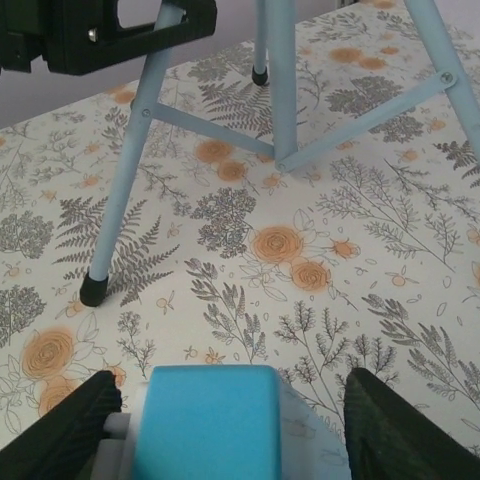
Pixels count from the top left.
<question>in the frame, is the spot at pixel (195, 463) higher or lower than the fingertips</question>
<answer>lower</answer>
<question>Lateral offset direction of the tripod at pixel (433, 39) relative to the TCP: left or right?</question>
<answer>right</answer>
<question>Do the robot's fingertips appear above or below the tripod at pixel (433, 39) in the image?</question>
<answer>below</answer>
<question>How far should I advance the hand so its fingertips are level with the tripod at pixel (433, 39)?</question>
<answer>approx. 7.8 inches</answer>
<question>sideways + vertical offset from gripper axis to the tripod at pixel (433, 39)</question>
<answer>right: 4.3 inches, up: 2.9 inches</answer>
